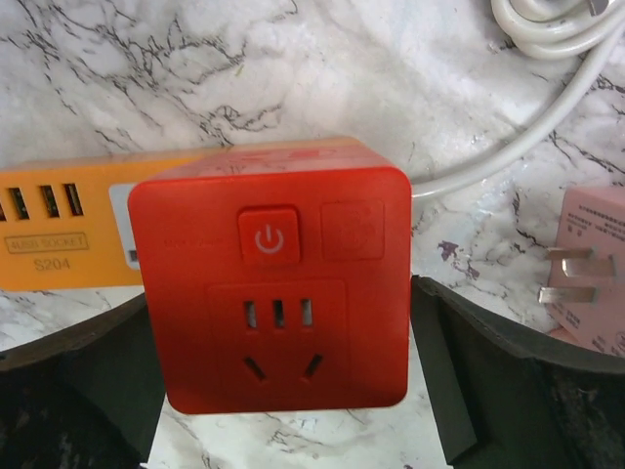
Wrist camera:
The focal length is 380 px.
> Would the test x > width / 2 evaluate to true for the pink plug located at (591,283)?
Yes.
> Sliding the pink plug located at (591,283) toward the red socket cube located at (273,274)? Push it right or left, as the camera sees it?
Left.
> A robot ignoring depth compares the image sizes of the red socket cube located at (273,274) and the pink plug located at (591,283). Would it overestimate or underestimate the true size of the red socket cube located at (273,274) relative to the pink plug located at (591,283)?
Overestimate.
> Which of the red socket cube located at (273,274) or the pink plug located at (591,283) would a ball rolled straight from the camera at constant speed take longer to hit, if aimed at each in turn?
The pink plug.
